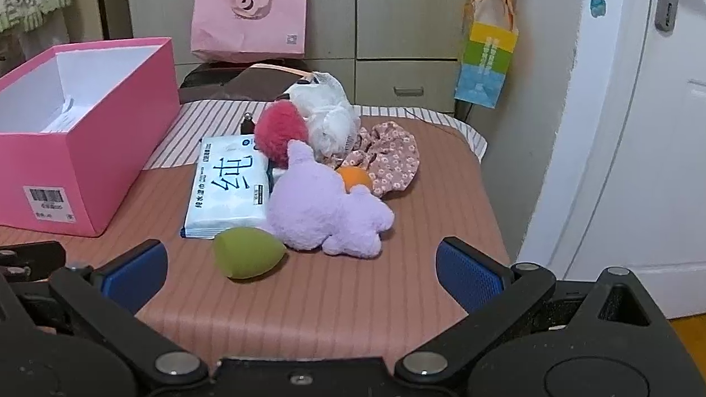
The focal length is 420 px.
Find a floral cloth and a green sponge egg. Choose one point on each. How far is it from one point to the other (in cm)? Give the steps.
Floral cloth: pixel (388, 156), depth ≈ 41.8 cm
Green sponge egg: pixel (247, 252), depth ≈ 30.9 cm
Difference in the image plane ≈ 14.6 cm
Depth difference = 41.8 − 30.9 = 10.9 cm
Distance = √(difference in the image plane² + depth difference²) = √(14.6² + 10.9²) = 18.2 cm
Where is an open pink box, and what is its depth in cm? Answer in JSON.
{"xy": [70, 156], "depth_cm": 30.7}
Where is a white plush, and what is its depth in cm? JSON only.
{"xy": [326, 111], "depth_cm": 43.3}
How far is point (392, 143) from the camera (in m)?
0.43
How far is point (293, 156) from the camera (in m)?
0.38
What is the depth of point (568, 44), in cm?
62.2
